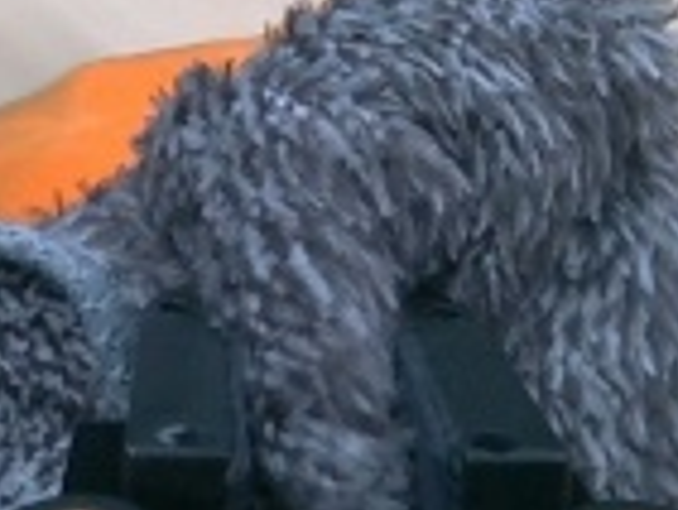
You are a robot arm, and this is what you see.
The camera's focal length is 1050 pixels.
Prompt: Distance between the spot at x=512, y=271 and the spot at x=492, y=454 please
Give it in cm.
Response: 3.3 centimetres

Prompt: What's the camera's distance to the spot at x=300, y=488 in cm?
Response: 8.1 centimetres

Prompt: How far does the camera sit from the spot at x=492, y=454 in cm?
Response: 7.3 centimetres

